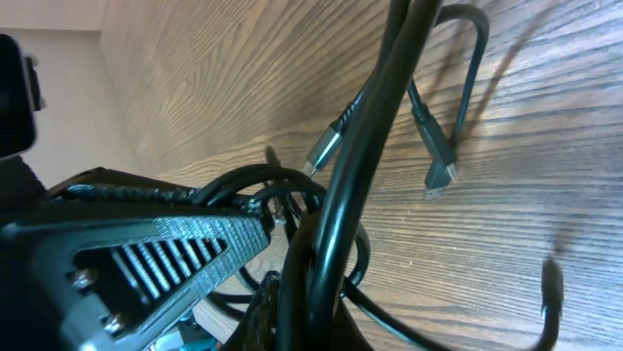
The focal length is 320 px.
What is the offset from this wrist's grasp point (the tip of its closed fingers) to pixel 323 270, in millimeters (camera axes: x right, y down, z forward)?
(3, -16, -33)

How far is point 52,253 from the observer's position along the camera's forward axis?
0.324ft

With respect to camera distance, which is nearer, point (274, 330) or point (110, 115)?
point (274, 330)

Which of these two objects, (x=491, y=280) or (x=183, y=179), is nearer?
(x=491, y=280)

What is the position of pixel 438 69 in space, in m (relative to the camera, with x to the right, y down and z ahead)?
(0.079, -0.063, 0.191)

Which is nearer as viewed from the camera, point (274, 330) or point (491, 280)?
point (274, 330)

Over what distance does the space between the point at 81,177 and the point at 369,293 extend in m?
0.252

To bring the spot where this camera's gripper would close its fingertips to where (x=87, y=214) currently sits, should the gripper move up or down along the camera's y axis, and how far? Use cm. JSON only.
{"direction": "up", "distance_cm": 2.1}

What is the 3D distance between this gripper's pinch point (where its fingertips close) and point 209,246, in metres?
0.042

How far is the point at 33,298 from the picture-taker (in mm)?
101

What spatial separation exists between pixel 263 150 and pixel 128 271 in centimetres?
26.0

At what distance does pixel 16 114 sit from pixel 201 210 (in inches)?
3.05

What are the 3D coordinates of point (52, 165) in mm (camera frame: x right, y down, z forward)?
(-607, -20, 740)

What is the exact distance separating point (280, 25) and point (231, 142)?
180 mm

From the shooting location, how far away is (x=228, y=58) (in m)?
0.365

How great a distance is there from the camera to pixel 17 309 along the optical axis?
0.100 metres

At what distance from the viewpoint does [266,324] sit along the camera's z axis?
0.207 feet

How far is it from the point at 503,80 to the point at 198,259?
17.3 centimetres

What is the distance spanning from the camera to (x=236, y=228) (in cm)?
11.3

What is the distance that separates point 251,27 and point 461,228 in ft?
0.868

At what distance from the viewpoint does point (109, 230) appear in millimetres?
102

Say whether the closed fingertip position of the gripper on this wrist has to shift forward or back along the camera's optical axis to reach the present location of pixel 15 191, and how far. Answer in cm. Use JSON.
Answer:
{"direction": "forward", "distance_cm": 3.0}

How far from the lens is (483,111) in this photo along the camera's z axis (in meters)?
0.179

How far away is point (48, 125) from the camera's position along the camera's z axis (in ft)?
2.408

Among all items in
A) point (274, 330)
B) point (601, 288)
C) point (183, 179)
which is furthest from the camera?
point (183, 179)

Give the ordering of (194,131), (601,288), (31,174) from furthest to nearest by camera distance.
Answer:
(194,131) > (601,288) > (31,174)

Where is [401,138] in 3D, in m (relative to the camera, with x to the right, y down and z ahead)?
(0.066, -0.025, 0.224)
